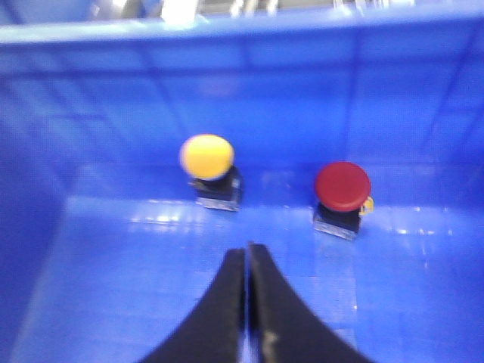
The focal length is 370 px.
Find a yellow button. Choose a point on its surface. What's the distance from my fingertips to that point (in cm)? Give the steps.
Where the fingertips would meet: at (249, 275), depth ≈ 11.7 cm
Yellow button: at (206, 154), depth ≈ 28.8 cm
Forward = object depth - fingertip depth = 28.8 - 11.7 = 17.1 cm
Right of the fingertips ≈ -2.9 cm
Down from the fingertips ≈ -4.6 cm
Straight-line distance = √(forward² + right² + down²) = √(17.1² + (-2.9)² + (-4.6)²) = 17.9 cm
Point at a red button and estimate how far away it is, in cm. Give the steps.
Pixel: (342, 185)
Opposite edges: (314, 186), (370, 186)
Apparent span = 370 - 314 = 56 px
Real span ≈ 3.8 cm
Distance = focal length · real span / apparent span = 370 · 3.8 / 56 = 25.1 cm
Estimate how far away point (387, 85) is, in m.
0.257
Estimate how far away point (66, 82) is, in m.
0.289
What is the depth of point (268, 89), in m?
0.270
